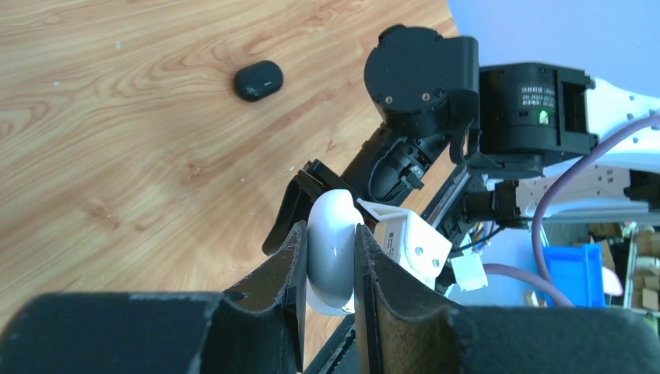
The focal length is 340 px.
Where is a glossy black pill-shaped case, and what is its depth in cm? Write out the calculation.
Position in the image: (260, 77)
Edge pixels: (250, 65), (266, 95)
Apparent size = sqrt((266 - 250)^2 + (95 - 65)^2) = 34 px
Physical size: about 3.8 cm
Distance from the camera = focal length * physical size / apparent size = 340 * 3.8 / 34 = 38.0 cm
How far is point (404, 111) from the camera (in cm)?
20.2
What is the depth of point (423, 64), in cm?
20.1
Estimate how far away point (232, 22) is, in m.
0.395
